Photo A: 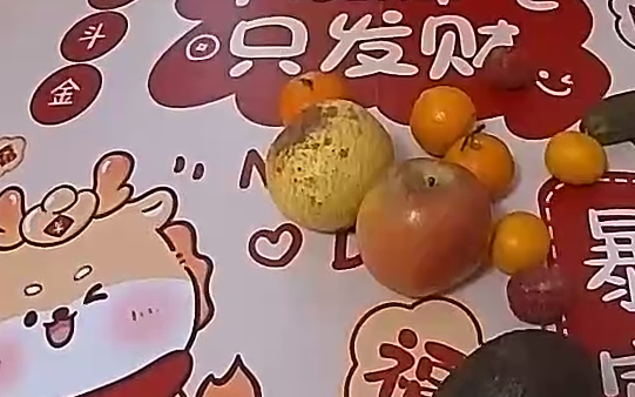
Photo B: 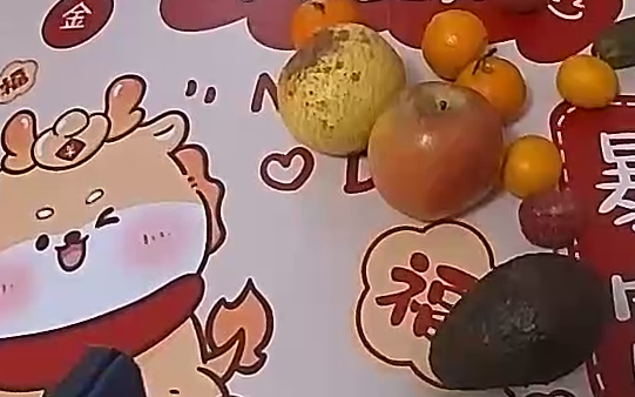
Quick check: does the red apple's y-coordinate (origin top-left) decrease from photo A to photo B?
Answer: Yes.
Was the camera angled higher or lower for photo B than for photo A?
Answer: Lower.
